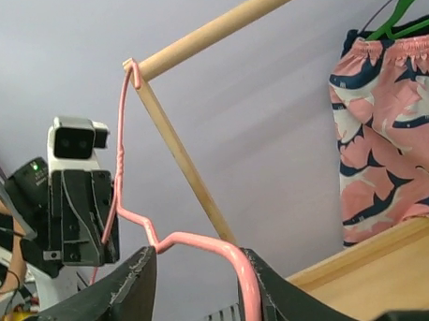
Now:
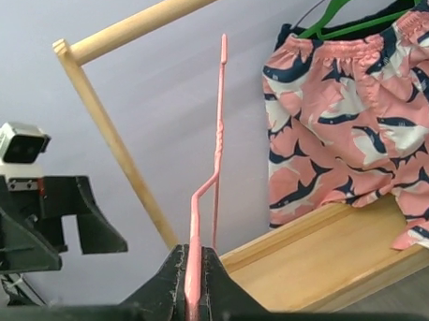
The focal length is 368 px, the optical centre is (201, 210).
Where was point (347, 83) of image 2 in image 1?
[424, 82]
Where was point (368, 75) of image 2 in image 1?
out of view
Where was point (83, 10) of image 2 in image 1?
[152, 37]
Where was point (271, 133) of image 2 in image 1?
[341, 144]
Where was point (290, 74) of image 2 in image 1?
[359, 79]
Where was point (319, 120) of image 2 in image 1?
[395, 124]
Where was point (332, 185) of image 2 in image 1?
[413, 198]
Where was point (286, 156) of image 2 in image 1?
[358, 168]
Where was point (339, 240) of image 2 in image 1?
[426, 259]
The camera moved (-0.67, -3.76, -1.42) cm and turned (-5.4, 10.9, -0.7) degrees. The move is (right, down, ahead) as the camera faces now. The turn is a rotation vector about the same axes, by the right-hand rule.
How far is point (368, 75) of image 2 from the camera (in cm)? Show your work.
Match in image 1: out of view, so can't triangulate
Estimated depth ≈ 58.5 cm
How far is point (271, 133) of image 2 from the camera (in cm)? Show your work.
Match in image 1: (341, 144)
Lens distortion: small
Corrected for the turn = (341, 144) rotated by (5.4, -10.9, 0.7) degrees = (268, 113)
Parallax in y = 113 - 133 = -20 px
Pixels from centre = 113 - 210 = -97 px
Depth = (focal length · move down - pixels from centre · move ahead) / parallax = (368 · (-3.76) - (-97) · (-1.42)) / (-20) = (-1383.68 - 137.74) / (-20) = -1521.42 / (-20) = 76.1 cm
